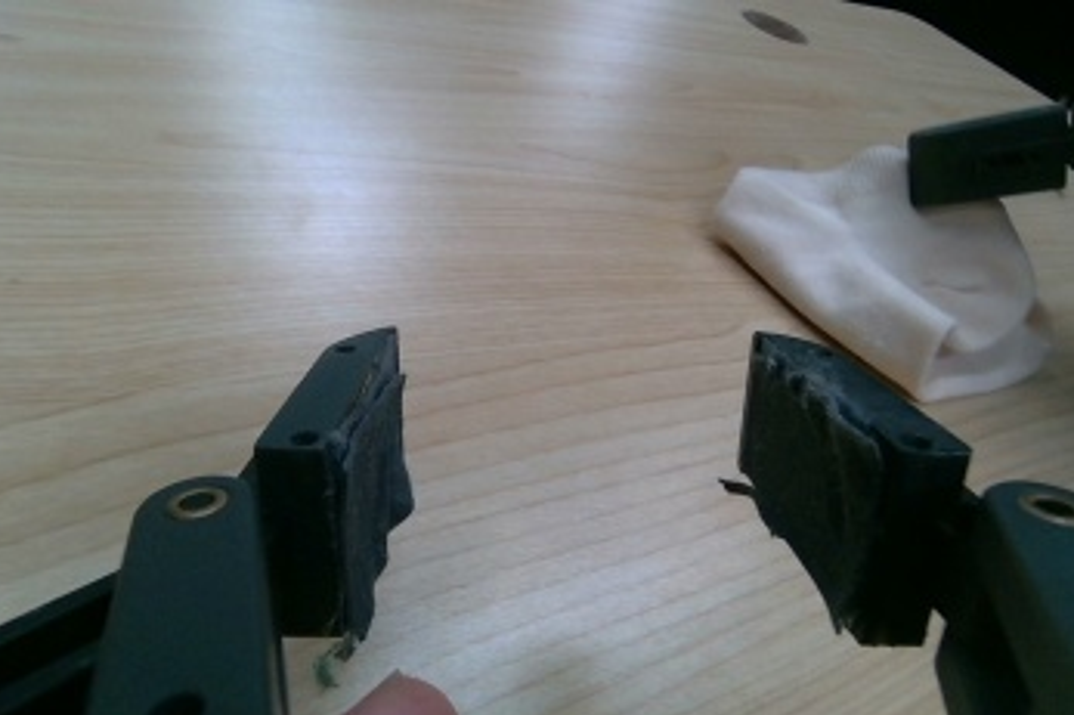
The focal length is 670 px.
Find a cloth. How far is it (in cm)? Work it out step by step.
Pixel: (911, 280)
Opposite edges: (783, 171), (1041, 364)
Size in the image = sqrt((1041 - 783)^2 + (364 - 171)^2) = 322 px
Real size: about 11.0 cm
Distance from the camera = focal length * real size / size in the image = 670 * 11.0 / 322 = 22.9 cm
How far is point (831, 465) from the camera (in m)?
0.078
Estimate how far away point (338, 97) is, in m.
0.229
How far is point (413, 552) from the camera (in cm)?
12.5
